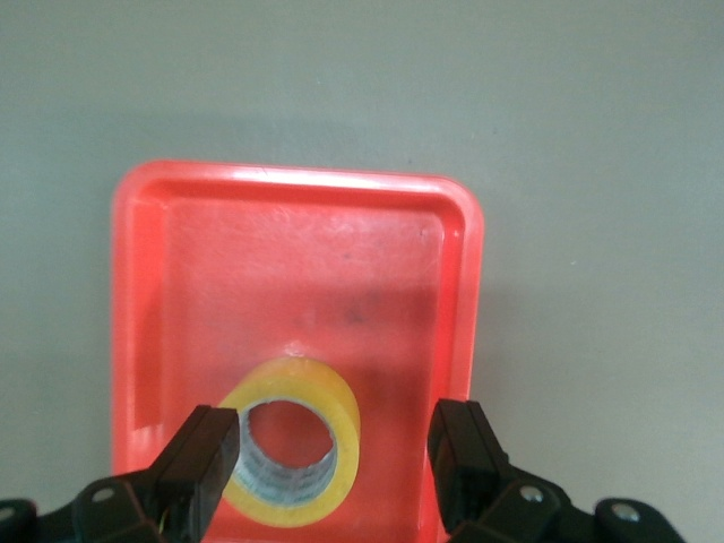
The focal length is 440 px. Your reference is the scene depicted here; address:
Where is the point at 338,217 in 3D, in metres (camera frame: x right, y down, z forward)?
(-0.020, -0.043, 0.337)

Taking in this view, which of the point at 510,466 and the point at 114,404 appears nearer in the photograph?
the point at 510,466

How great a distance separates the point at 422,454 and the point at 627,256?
226mm

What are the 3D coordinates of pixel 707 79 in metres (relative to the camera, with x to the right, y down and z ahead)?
(0.257, -0.145, 0.326)

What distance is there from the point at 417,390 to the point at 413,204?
0.148m

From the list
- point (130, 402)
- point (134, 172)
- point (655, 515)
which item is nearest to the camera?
point (655, 515)

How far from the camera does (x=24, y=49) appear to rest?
32.9cm

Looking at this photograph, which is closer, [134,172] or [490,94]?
[134,172]

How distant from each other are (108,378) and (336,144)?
264 mm

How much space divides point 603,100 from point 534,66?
0.058m

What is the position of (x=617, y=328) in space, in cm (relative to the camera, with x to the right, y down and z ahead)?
(20.0, 4.4, 34.5)

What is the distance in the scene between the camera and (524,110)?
32.9cm

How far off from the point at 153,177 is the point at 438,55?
0.226 meters

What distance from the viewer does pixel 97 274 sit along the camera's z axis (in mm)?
345

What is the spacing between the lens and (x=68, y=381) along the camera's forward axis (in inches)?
13.97

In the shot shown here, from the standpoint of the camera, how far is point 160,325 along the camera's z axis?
34.7 cm

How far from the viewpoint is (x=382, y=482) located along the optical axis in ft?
1.181

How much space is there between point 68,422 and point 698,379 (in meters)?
0.515

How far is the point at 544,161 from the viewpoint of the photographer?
1.091 feet

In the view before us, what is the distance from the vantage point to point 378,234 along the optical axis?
0.338m

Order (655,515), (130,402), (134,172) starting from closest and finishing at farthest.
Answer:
(655,515) → (134,172) → (130,402)

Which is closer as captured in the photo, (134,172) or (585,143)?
(134,172)

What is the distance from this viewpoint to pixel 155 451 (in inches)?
13.99
